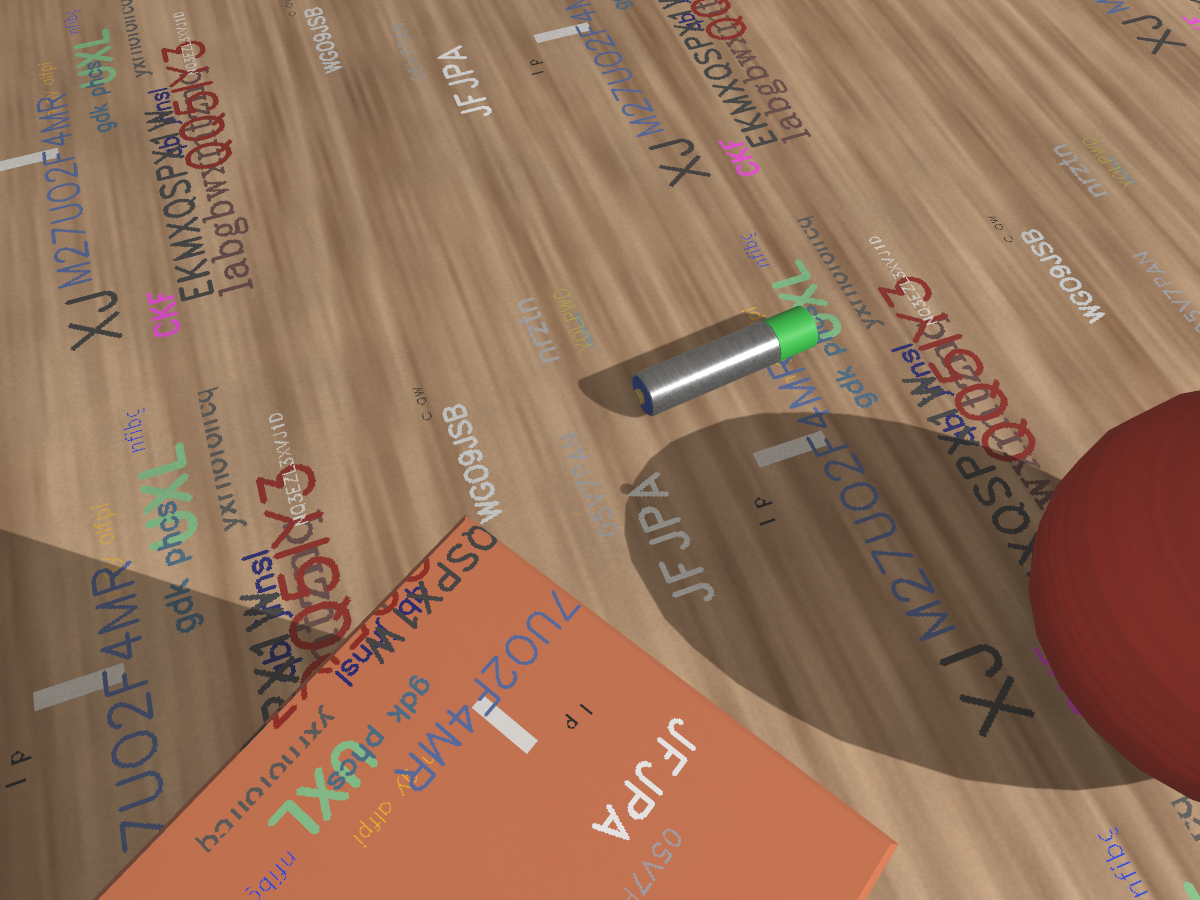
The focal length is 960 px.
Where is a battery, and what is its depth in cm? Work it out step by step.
Location: (724, 360)
Edge pixels: (635, 398), (814, 321)
Size in pixels = √((814 − 635)² + (398 − 321)²) = 195 px
Actual size ≈ 4.6 cm
Depth = focal length × actual size ÷ size in pixels = 960 × 4.6 ÷ 195 = 22.6 cm
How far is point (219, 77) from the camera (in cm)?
27.9
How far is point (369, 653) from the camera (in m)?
0.11
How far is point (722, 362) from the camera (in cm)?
21.7
